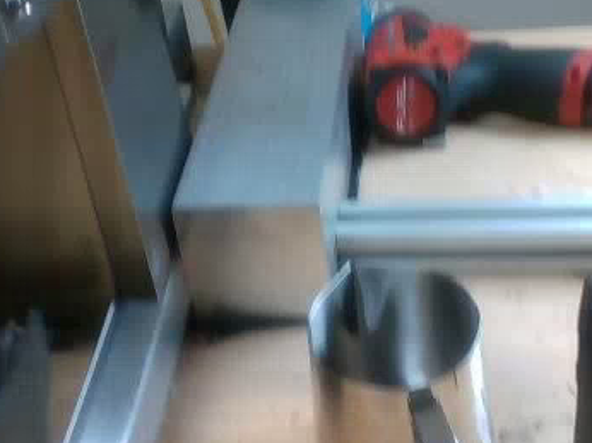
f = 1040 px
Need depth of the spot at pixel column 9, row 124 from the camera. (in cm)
Depth: 46.2 cm.
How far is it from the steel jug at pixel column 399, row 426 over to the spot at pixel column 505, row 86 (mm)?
~321 mm
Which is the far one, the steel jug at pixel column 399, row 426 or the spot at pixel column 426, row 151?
It's the spot at pixel column 426, row 151.
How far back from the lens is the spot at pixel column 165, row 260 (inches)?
Roughly 20.8 in from the viewpoint.
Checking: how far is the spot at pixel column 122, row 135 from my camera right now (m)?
Maybe 0.472 m.
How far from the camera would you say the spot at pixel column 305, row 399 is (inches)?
Somewhere near 20.8 in.
